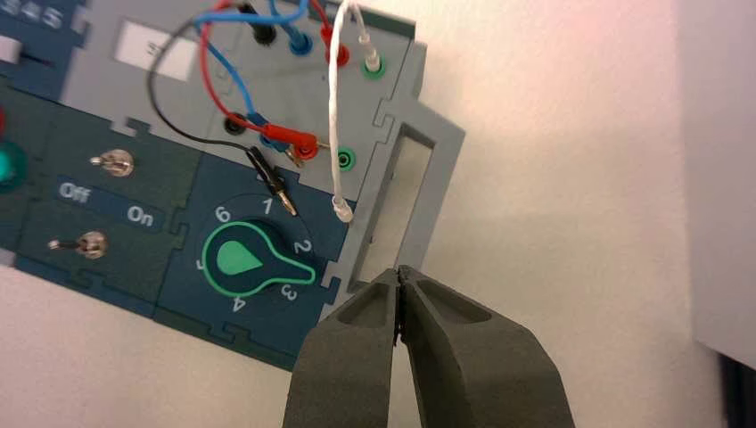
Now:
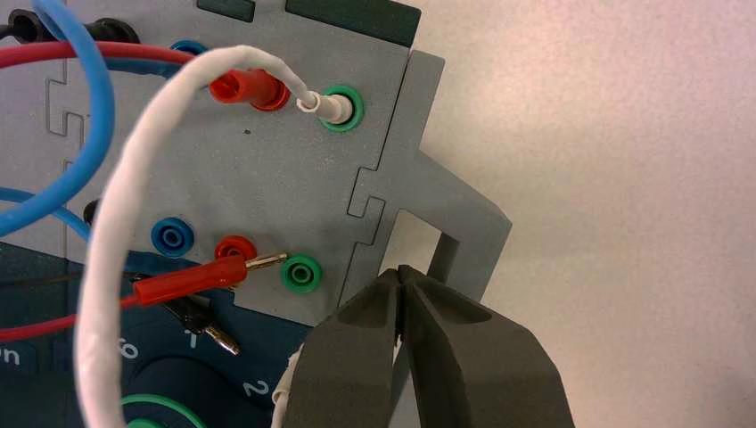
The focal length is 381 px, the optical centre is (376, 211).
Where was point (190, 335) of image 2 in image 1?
[266, 205]
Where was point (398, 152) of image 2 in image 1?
[402, 89]
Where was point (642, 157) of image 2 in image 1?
[567, 149]
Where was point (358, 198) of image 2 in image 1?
[380, 115]
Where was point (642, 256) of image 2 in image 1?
[579, 222]
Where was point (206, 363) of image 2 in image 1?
[273, 223]
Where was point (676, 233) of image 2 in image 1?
[600, 204]
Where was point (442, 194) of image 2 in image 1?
[426, 114]
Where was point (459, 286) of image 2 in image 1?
[436, 171]
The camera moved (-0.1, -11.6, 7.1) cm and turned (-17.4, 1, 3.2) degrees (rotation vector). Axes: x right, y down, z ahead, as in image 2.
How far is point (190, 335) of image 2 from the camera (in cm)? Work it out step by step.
Match in image 1: (266, 205)
Lens distortion: small
Without the rotation = (266, 205) rotated by (17.4, -1, -3.2) degrees = (249, 92)
Parallax in y = 92 - 335 = -243 px
Pixels from centre = 92 - 211 = -119 px
Depth = (focal length · move down - pixels from centre · move ahead) / parallax = (381 · (-11.6) - (-119) · 7.1) / (-243) = (-4419.6 - (-844.9)) / (-243) = -3574.7 / (-243) = 14.7 cm
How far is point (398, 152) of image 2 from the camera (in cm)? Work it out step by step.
Match in image 1: (402, 89)
Lens distortion: small
Without the rotation = (402, 89) rotated by (17.4, -1, -3.2) degrees = (387, -58)
Parallax in y = -58 - 152 = -210 px
Pixels from centre = -58 - 211 = -269 px
Depth = (focal length · move down - pixels from centre · move ahead) / parallax = (381 · (-11.6) - (-269) · 7.1) / (-210) = (-4419.6 - (-1909.9)) / (-210) = -2509.7 / (-210) = 12.0 cm
